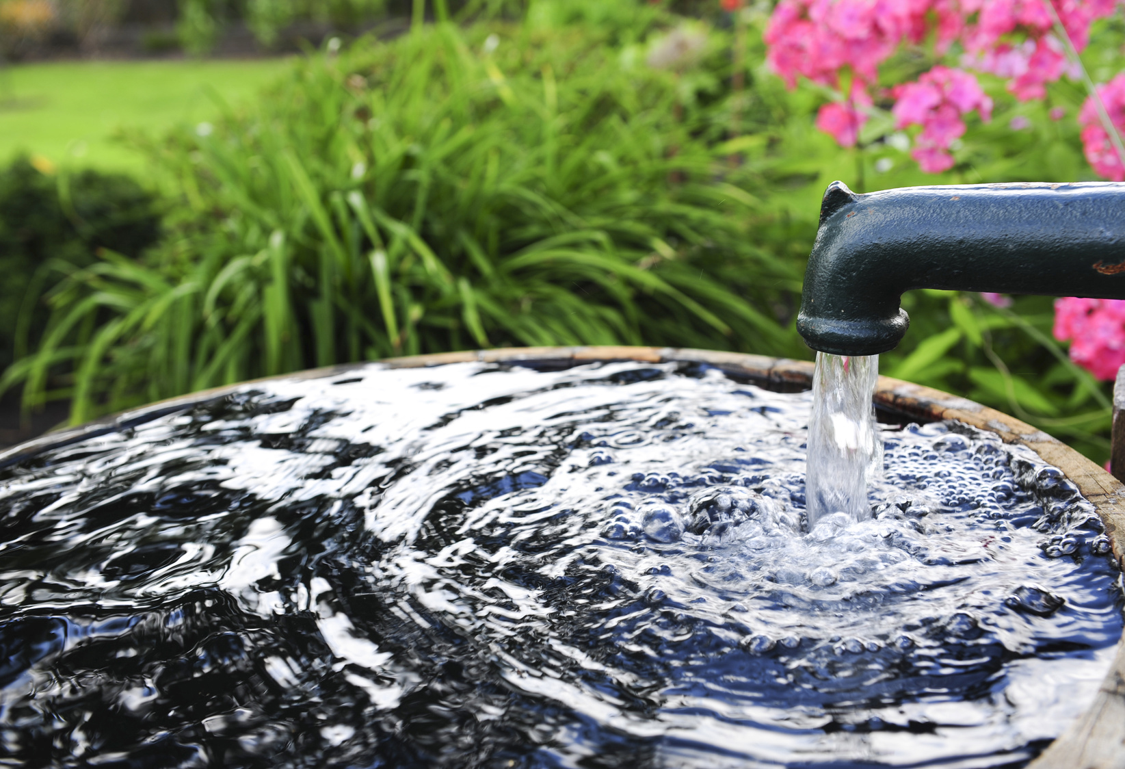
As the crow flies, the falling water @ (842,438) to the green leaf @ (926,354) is 16 inches.
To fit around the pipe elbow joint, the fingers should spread 2 inches.
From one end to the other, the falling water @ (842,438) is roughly 4 inches.
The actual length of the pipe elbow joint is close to 4 inches.
